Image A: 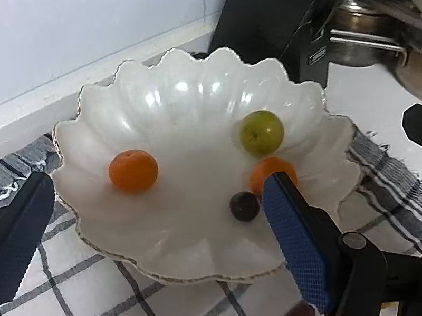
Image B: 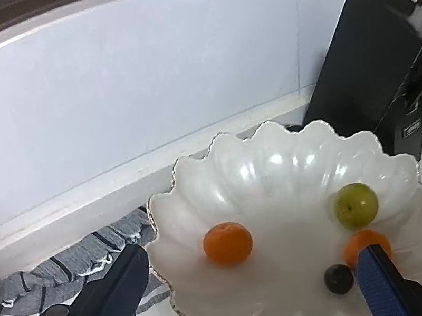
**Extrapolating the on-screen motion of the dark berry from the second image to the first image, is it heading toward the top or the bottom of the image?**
The top

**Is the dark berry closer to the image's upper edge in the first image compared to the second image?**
Yes

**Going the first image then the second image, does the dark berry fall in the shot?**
Yes

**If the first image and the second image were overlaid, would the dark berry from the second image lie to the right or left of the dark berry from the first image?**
Right

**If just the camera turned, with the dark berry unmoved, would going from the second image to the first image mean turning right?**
Yes

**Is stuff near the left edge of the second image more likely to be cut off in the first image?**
Yes

